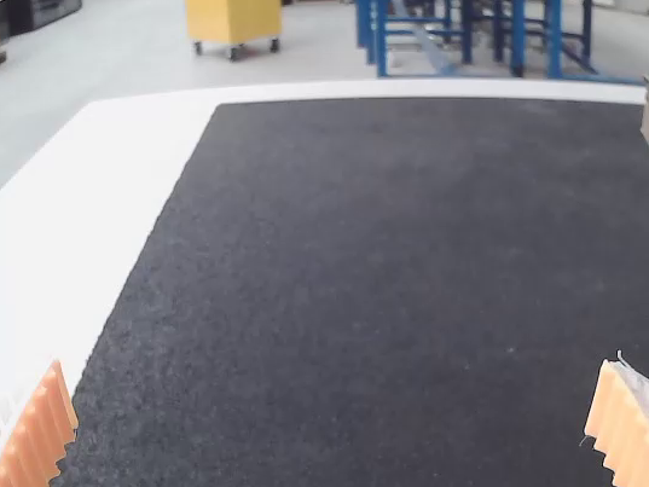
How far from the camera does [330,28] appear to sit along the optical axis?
15.266 ft

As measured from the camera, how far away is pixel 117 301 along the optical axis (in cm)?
50.1

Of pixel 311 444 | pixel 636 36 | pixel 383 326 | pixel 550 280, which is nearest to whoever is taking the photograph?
pixel 311 444

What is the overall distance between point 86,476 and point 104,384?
3.30 inches

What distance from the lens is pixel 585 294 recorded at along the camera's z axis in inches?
18.81

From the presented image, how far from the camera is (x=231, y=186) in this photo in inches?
27.17

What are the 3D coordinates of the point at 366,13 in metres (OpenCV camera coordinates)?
(0.253, -1.406, 3.851)

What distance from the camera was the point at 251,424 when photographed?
14.81 inches

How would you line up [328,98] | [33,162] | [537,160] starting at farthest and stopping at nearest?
1. [328,98]
2. [33,162]
3. [537,160]

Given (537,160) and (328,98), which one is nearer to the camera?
(537,160)

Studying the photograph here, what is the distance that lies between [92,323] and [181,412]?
0.448 ft

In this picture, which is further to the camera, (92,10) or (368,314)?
(92,10)

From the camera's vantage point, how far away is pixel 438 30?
388.6cm

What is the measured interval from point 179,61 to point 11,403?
13.907 feet

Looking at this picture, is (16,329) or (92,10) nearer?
(16,329)

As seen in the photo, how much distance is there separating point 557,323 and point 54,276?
41.7cm

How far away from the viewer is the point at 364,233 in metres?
0.580

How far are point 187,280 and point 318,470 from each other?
0.229 metres

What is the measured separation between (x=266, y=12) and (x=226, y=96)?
3.217 m

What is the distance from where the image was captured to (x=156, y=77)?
373.8cm

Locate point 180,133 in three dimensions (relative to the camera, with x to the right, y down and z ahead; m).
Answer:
(-0.192, -0.147, 0.862)

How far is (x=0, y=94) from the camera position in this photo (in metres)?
3.901

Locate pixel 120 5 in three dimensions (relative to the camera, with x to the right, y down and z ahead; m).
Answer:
(-2.272, -2.662, 6.634)
